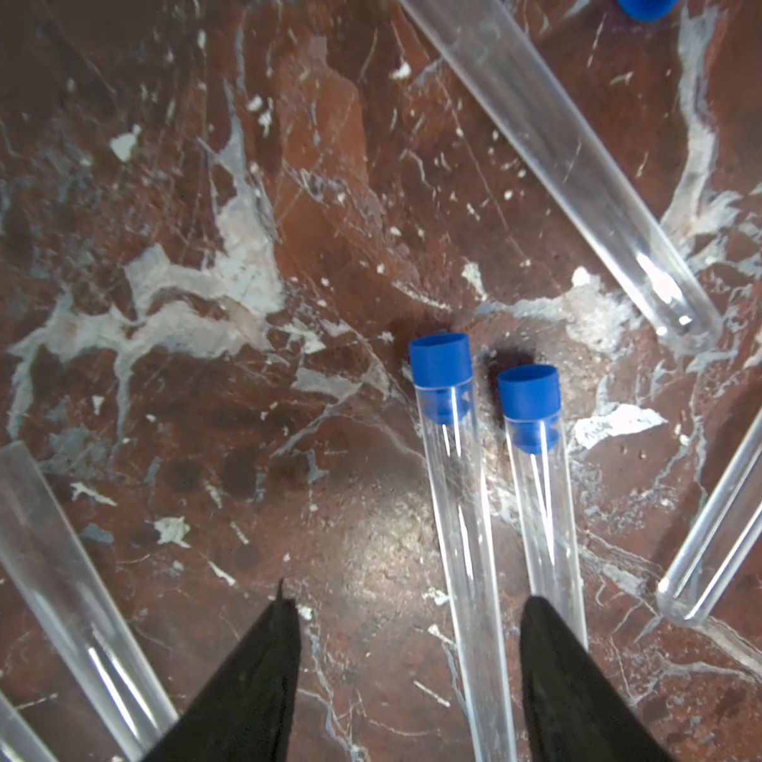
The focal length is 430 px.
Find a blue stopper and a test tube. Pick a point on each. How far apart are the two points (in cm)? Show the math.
Blue stopper: at (531, 395), depth ~ 10.8 cm
Test tube: at (441, 366), depth ~ 10.4 cm
Offset across the image ~ 2.4 cm
Depth offset = 10.8 - 10.4 = 0.4 cm
Distance = sqrt(offset across the image**2 + depth offset**2) = sqrt(2.4**2 + 0.4**2) = 2.4 cm
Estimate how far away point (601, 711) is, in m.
0.063
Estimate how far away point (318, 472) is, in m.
0.123
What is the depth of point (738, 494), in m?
0.133
